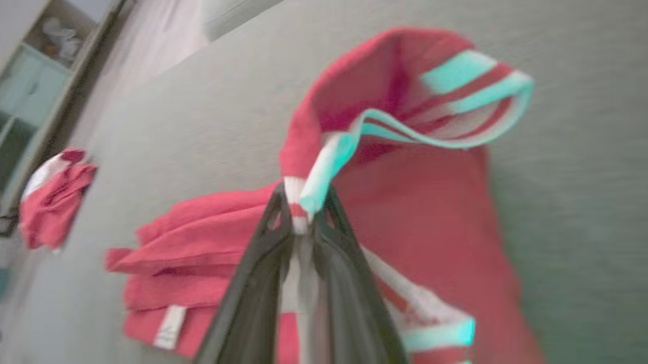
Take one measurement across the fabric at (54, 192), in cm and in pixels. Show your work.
True span: about 17.7 cm
Edges: (29, 248), (74, 150)
Apparent span = sqrt((74 - 29)^2 + (248 - 150)^2) = 108 px
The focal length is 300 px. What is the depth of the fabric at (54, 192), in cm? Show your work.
Distance from the camera = focal length * true span / apparent span = 300 * 17.7 / 108 = 49.2 cm
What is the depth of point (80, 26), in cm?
229.2
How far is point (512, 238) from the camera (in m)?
0.151
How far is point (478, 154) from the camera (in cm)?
16.0
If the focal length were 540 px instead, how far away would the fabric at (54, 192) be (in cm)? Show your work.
Distance from the camera = focal length * true span / apparent span = 540 * 17.7 / 108 = 88.5 cm
